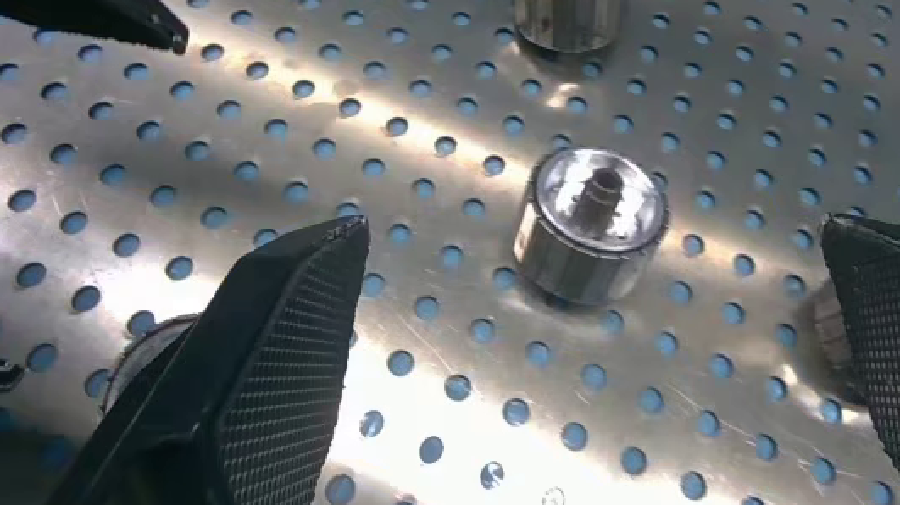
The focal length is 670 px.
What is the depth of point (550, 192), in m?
0.169
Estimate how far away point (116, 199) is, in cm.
18.0
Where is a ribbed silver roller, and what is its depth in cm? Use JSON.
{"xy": [595, 212], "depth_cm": 16.7}
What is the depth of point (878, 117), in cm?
23.7
